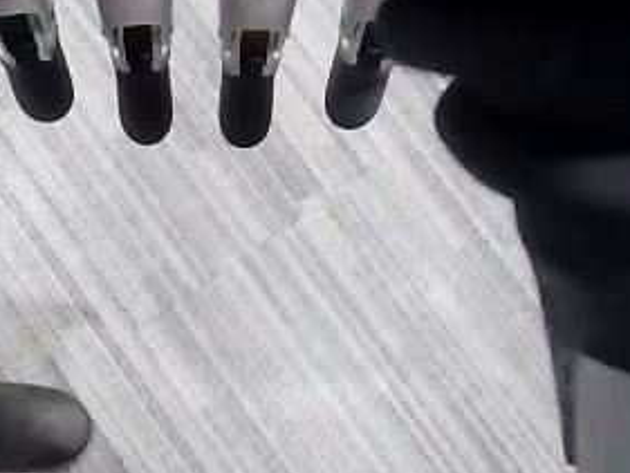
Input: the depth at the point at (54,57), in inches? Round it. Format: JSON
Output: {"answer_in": 6}
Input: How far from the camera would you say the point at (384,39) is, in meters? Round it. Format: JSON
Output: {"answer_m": 0.08}
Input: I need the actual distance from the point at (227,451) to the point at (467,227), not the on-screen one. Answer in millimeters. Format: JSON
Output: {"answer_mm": 347}
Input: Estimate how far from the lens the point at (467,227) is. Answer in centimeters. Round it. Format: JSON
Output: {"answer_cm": 74}
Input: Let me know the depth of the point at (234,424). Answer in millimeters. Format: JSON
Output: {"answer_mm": 582}
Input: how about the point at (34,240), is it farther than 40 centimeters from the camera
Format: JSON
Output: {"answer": true}
